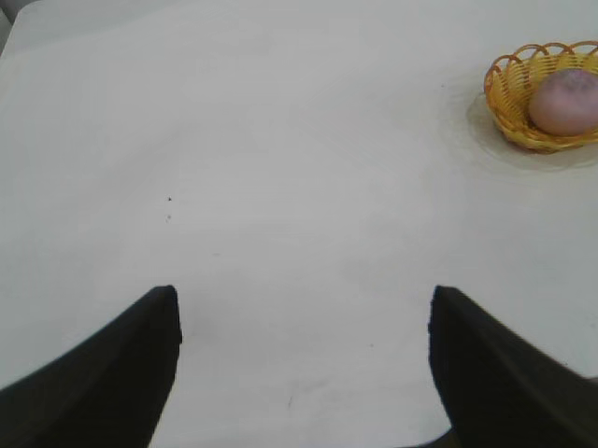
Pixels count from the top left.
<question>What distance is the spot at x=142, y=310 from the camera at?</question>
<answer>102 mm.</answer>
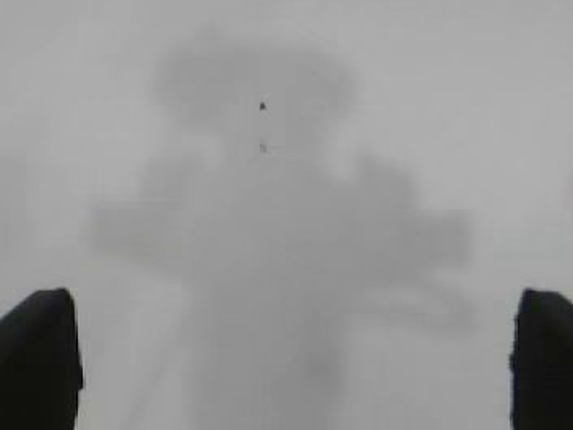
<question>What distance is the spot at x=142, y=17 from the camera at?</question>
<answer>405 mm.</answer>
